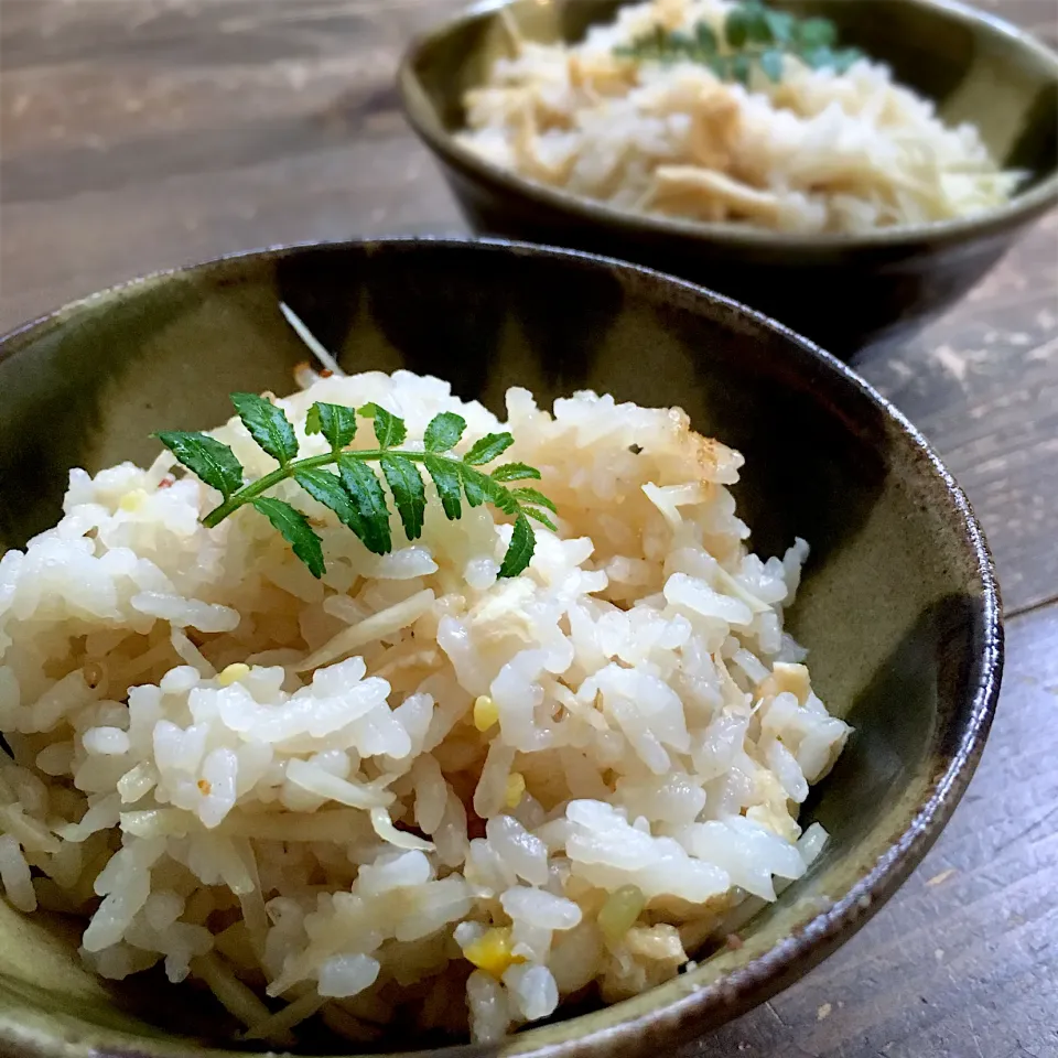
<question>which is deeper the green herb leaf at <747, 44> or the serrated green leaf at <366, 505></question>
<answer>green herb leaf</answer>
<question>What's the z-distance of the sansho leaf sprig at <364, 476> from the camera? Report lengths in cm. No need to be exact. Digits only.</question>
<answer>19</answer>
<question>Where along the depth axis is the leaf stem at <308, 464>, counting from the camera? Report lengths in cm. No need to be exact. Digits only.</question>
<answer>20</answer>
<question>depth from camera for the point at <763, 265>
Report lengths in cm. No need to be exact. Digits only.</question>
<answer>27</answer>
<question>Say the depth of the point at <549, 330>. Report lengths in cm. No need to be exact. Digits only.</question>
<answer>24</answer>
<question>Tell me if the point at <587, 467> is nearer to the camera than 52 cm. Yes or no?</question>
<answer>Yes</answer>
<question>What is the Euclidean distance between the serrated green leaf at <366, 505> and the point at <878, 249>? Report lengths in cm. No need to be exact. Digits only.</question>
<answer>12</answer>
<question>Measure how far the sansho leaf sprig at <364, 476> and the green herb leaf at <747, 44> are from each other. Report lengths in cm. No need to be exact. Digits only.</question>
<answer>20</answer>
